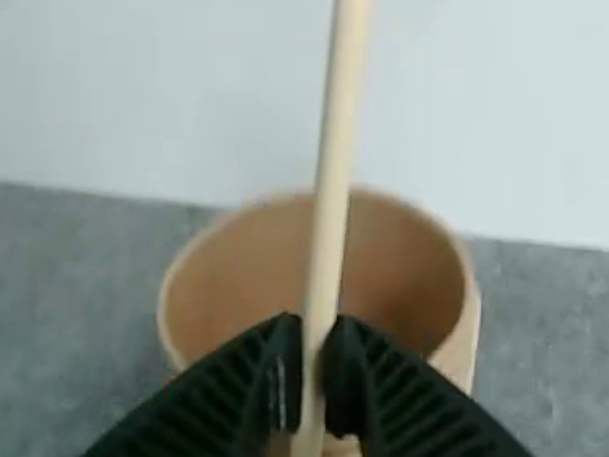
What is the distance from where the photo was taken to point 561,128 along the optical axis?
15.74 inches

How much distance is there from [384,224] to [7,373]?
0.285 metres

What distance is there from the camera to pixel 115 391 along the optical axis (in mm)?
386

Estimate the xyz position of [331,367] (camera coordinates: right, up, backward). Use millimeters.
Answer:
(4, -23, -120)

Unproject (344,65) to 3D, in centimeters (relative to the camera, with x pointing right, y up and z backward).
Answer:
(0.6, 2.5, -11.0)

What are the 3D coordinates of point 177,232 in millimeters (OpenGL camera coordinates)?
(-83, -2, -488)

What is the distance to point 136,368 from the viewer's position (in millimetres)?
398

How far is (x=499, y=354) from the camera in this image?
1.253ft

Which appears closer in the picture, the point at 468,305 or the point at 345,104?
the point at 345,104

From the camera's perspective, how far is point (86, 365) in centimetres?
40.3

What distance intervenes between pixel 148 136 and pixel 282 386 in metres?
0.396

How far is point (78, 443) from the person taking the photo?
0.364 metres

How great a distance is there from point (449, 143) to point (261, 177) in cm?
12.8

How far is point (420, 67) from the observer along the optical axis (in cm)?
40.1

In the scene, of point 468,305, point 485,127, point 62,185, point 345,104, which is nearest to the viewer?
point 345,104

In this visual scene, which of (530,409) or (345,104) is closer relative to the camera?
(345,104)

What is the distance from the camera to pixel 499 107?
1.322ft

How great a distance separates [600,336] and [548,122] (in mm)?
120

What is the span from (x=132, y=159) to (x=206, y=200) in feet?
0.185

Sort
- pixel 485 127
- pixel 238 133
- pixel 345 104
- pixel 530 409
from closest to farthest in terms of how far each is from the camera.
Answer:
1. pixel 345 104
2. pixel 530 409
3. pixel 485 127
4. pixel 238 133

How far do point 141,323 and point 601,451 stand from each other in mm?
251

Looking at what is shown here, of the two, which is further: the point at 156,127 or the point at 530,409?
the point at 156,127

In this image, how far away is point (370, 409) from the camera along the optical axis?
10.4cm
